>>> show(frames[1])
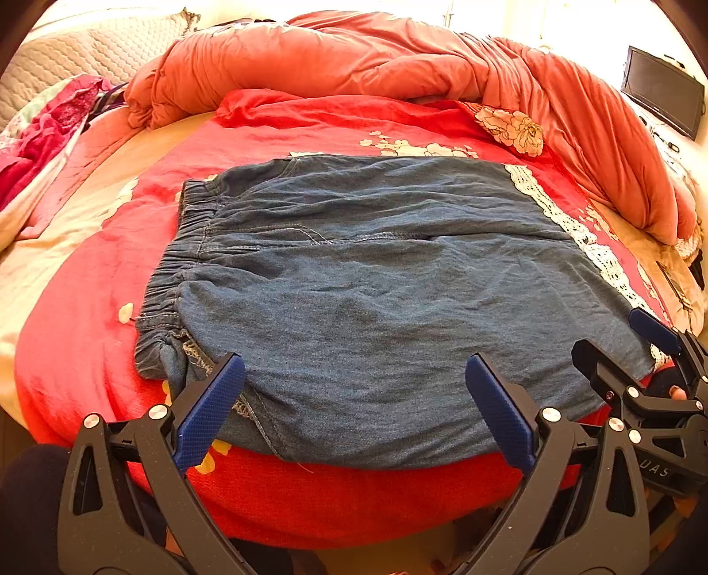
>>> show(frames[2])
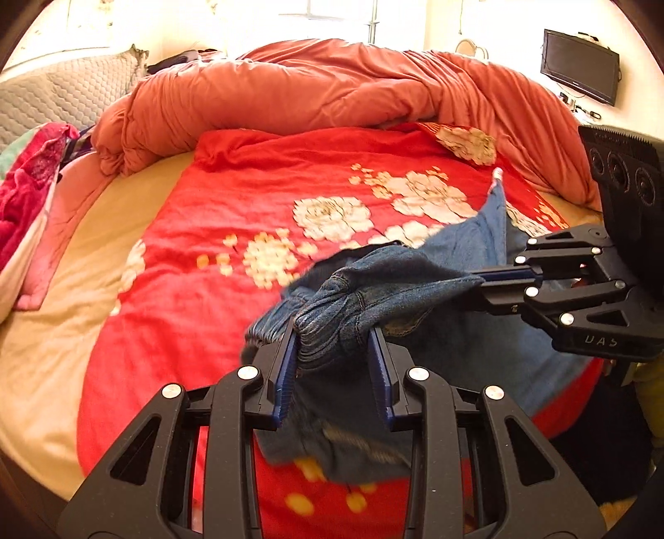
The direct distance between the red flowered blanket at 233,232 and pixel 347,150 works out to 33.2 cm.
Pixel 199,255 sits 28.1 cm from the camera.
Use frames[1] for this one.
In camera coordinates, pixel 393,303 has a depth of 17.2 cm.
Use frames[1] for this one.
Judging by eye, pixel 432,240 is 22.6 cm from the camera.
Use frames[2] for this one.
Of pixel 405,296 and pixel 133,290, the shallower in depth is pixel 405,296.
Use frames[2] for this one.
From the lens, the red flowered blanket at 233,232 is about 31.1 cm away.
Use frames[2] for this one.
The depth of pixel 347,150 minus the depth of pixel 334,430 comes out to 37.9 cm.
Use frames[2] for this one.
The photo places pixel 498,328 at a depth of 19.8 cm.
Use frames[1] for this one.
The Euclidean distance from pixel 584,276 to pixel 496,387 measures 24.0 cm.
